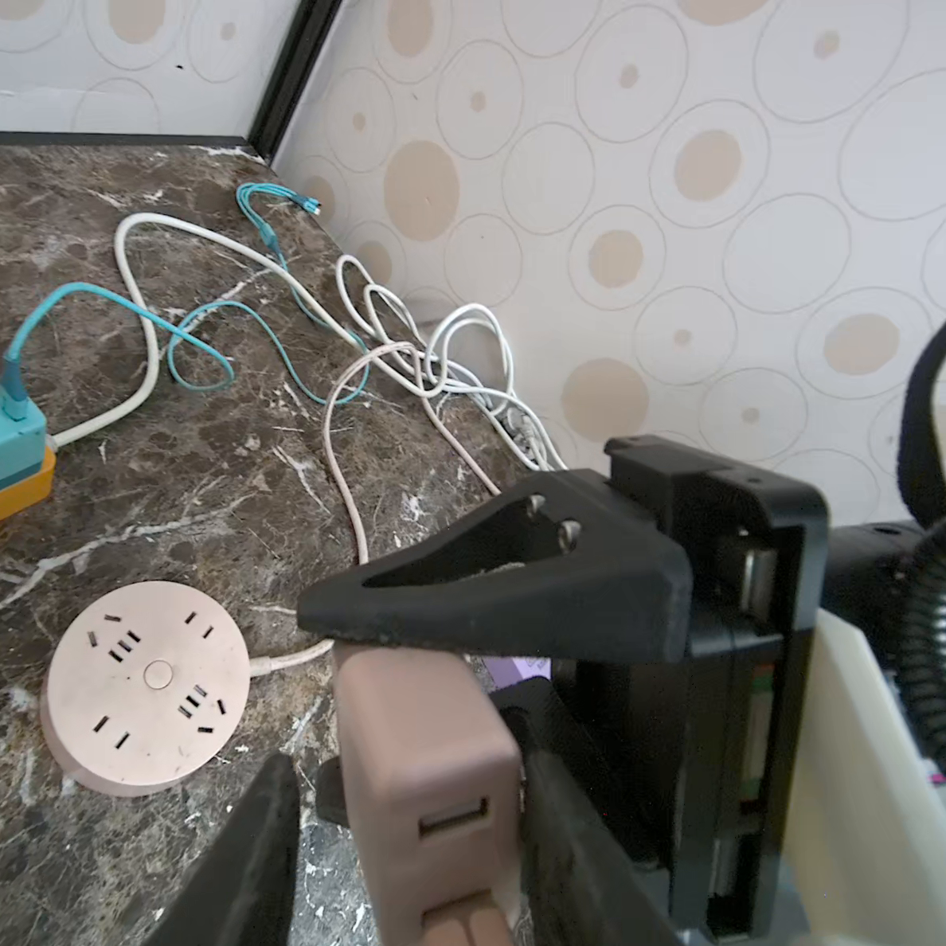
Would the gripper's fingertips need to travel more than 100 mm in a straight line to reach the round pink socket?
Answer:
yes
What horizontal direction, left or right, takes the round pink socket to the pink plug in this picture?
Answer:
right
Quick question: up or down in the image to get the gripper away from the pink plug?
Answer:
down
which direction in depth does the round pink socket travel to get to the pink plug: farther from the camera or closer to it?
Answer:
closer
